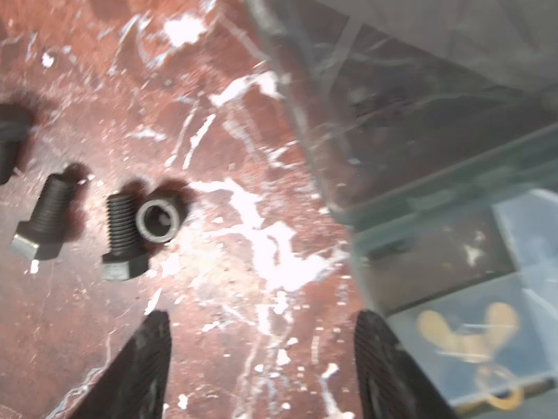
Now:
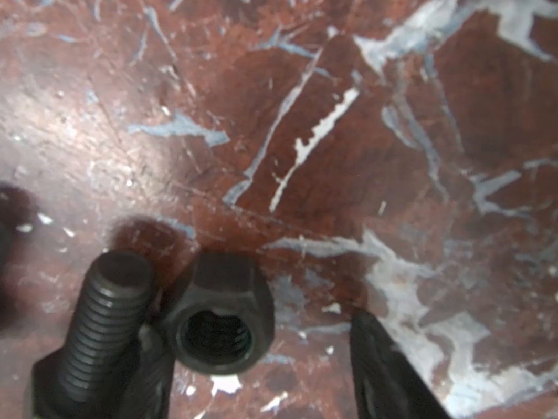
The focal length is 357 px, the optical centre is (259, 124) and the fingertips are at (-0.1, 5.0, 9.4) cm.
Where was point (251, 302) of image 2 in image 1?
[172, 202]
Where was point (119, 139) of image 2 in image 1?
[122, 139]
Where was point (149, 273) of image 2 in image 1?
[132, 195]
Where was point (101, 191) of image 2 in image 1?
[114, 163]
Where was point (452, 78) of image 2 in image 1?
[249, 108]
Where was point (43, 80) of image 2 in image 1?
[95, 116]
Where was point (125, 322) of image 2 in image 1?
[124, 211]
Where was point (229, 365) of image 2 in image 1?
[164, 235]
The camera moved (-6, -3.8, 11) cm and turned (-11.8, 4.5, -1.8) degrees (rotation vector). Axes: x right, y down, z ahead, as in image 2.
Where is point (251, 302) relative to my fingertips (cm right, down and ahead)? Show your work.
Match in image 1: (172, 202)
Lens distortion: small
Corrected for the turn = (172, 202) rotated by (11.8, -4.5, 1.8) degrees = (143, 125)
Shift in y = 125 − 302 = -177 px
Pixels from centre = 125 − 124 = 1 px
Depth = (focal length × move down − pixels from centre × move ahead) / shift = (357 × (-3.8) − 1 × 11) / (-177) = (-1356.6 − 11) / (-177) = -1367.6 / (-177) = 7.7 cm
Right of the camera ≈ -0.2 cm
Down from the camera ≈ 3.6 cm
Offset = (right, down, depth) − fingertips = (-0.2, 3.6, 7.7) − (-0.1, 5.0, 9.4) = (-0.1, -1.4, -1.7) cm
Between the fingers? no
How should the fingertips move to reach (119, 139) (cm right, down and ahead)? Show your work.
Match in image 1: (122, 139)
Lens distortion: small
Corrected for the turn = (122, 139) rotated by (11.8, -4.5, 1.8) degrees = (87, 59)
Shift in y = 59 − 139 = -80 px
Pixels from centre = 59 − 124 = -65 px
Depth = (focal length × move down − pixels from centre × move ahead) / shift = (357 × (-3.8) − (-65) × 11) / (-80) = (-1356.6 − (-715)) / (-80) = -641.6 / (-80) = 8.0 cm
Right of the camera = (x − centre x) × depth / focal length = (119 − 259) × 8.0 / 357 = -3.1 cm
Down from the camera = (y − centre y) × depth / focal length = (139 − 124) × 8.0 / 357 = 0.3 cm
Offset = (right, down, depth) − fingertips = (-3.1, 0.3, 8.0) − (-0.1, 5.0, 9.4) = (-3.0, -4.7, -1.4) cm
Between the fingers? no
